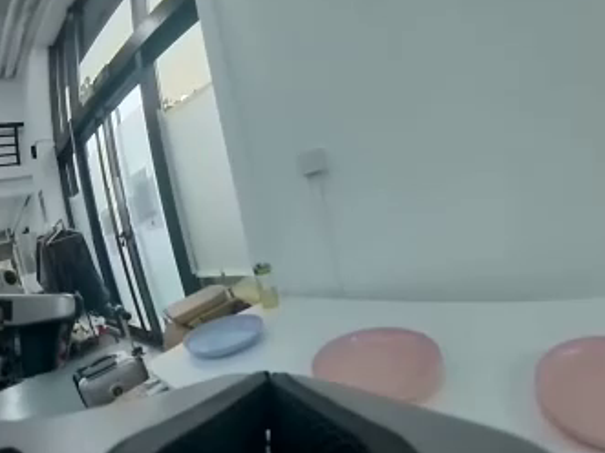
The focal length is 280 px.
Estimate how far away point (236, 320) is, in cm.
88.9
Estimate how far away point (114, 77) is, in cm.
201.9
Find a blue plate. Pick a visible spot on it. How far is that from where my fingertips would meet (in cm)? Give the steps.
Where the fingertips would meet: pixel (258, 368), depth ≈ 10.7 cm
Blue plate: pixel (236, 340), depth ≈ 78.7 cm
Ahead = object depth − fingertip depth = 78.7 − 10.7 = 68.0 cm
Right of the fingertips ≈ -10.7 cm
Down from the fingertips ≈ 25.0 cm
Total distance = √(ahead² + right² + down²) = √(68.0² + (-10.7)² + 25.0²) = 73.2 cm
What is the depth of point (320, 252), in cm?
101.5
